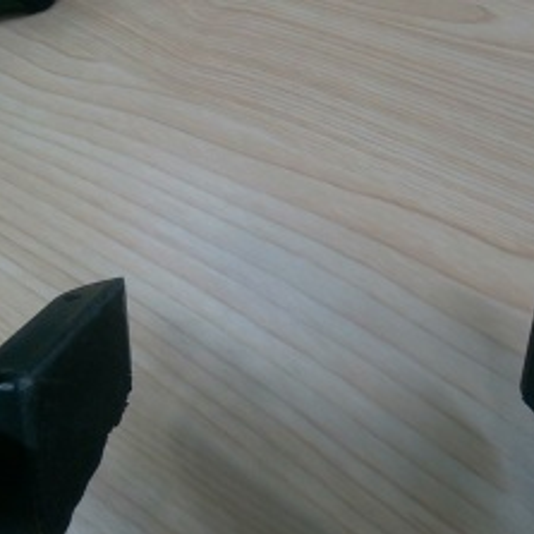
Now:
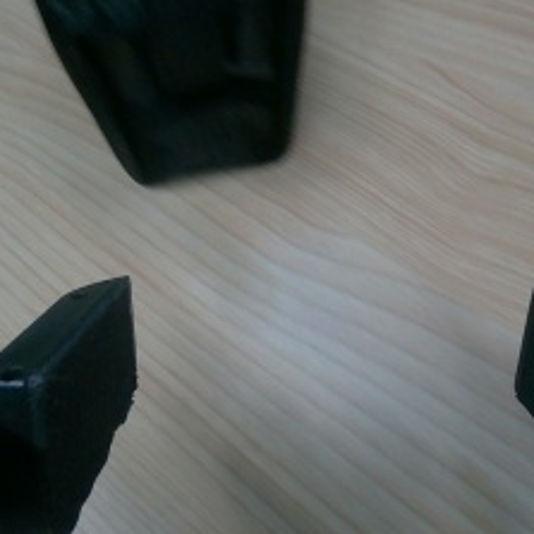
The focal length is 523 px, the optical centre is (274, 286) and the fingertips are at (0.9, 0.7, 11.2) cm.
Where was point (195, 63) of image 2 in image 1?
out of view
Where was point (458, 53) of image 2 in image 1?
out of view
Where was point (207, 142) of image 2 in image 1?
out of view
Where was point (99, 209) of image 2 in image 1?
out of view
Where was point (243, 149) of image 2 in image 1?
[12, 2]
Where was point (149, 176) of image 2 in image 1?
out of view
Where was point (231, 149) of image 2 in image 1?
[1, 2]
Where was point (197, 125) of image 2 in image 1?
out of view
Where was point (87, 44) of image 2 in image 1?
out of view
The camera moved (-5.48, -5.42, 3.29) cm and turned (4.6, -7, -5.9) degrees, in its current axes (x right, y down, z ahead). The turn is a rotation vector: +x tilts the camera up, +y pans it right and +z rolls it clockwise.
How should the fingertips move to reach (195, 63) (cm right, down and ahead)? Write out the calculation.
In image 1: out of view, so can't triangulate
Depth by eye ≈ 14.8 cm
Right of the camera = (x - centre x) × depth / focal length = (195 - 274) × 14.8 / 523 = -2.2 cm
Down from the camera = (y - centre y) × depth / focal length = (63 - 286) × 14.8 / 523 = -6.3 cm
Offset = (right, down, depth) - fingertips = (-2.2, -6.3, 14.8) - (0.9, 0.7, 11.2) = (-3.1, -7.0, 3.6) cm
Between the fingers? no
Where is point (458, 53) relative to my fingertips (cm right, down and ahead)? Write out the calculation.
In image 1: out of view, so can't triangulate
Depth by eye ≈ 21.6 cm
Right of the camera = (x - centre x) × depth / focal length = (458 - 274) × 21.6 / 523 = 7.6 cm
Down from the camera = (y - centre y) × depth / focal length = (53 - 286) × 21.6 / 523 = -9.6 cm
Offset = (right, down, depth) - fingertips = (7.6, -9.6, 21.6) - (0.9, 0.7, 11.2) = (6.7, -10.3, 10.4) cm
Between the fingers? no
